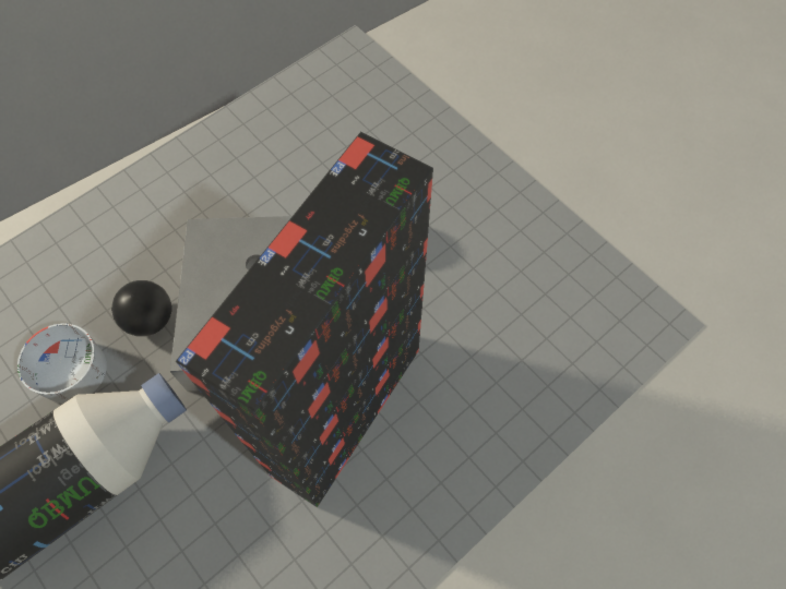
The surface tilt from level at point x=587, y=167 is 0 deg.
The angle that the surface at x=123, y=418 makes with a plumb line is 54 deg.
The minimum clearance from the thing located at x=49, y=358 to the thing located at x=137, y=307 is 1.8 cm.
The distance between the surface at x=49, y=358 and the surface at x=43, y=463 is 11.2 cm.
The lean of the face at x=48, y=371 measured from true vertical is 90 deg.
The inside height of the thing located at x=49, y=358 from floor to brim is 2.0 cm.
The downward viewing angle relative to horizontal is 64 deg.
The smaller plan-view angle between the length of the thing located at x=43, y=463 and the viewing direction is 51 deg.
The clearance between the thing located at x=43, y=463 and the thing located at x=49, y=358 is 1.6 cm.
